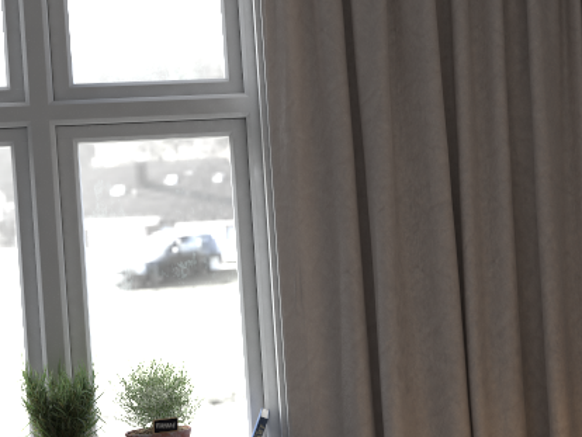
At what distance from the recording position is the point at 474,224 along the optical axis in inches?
115

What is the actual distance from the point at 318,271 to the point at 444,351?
35 cm

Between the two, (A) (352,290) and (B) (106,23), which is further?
(B) (106,23)

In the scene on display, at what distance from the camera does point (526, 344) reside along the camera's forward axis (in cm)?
299

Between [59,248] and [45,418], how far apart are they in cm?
41

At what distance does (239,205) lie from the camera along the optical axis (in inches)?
123

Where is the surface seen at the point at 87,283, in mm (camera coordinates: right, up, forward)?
(-492, -160, 3119)

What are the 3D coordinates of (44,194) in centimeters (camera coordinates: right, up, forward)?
(-58, 6, 307)

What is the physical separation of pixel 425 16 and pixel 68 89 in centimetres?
88

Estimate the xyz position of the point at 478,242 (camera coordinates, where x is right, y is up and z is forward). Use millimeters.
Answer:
(446, -57, 2943)

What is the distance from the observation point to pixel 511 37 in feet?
9.92

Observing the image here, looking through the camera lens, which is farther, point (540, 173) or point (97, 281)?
point (97, 281)

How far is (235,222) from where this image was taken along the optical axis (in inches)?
123

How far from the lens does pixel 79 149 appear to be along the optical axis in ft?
10.3

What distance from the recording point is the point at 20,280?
10.1 feet

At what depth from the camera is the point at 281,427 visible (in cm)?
301

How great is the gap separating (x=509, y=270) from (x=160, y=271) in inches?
33.9

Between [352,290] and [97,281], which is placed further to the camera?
[97,281]

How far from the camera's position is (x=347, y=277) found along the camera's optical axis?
290cm

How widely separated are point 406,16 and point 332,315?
0.73 m

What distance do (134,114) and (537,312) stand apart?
43.0 inches
